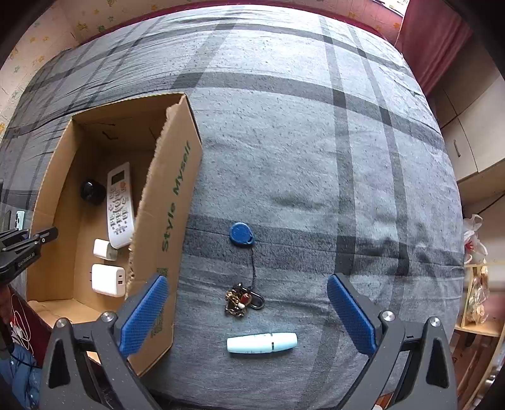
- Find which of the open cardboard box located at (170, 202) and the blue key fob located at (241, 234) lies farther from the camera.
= blue key fob
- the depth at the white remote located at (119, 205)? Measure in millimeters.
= 237
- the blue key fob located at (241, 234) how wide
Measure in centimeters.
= 3
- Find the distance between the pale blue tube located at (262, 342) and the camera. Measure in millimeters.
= 202
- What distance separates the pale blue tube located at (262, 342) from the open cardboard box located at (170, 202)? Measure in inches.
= 8
